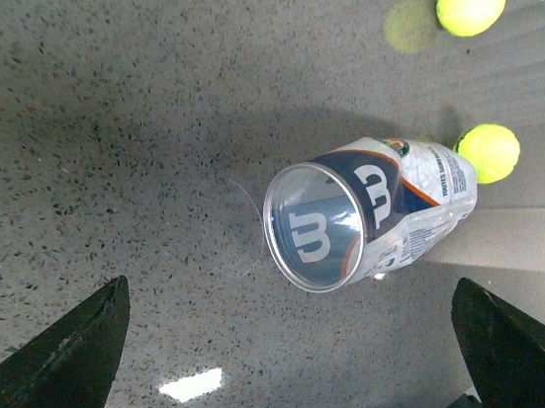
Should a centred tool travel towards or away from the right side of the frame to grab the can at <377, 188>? towards
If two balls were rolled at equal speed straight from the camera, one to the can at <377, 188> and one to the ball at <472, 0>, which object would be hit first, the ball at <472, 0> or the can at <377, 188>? the can
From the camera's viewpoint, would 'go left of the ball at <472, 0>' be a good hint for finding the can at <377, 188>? yes
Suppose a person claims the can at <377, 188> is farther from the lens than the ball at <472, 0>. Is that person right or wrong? wrong
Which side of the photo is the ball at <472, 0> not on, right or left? left
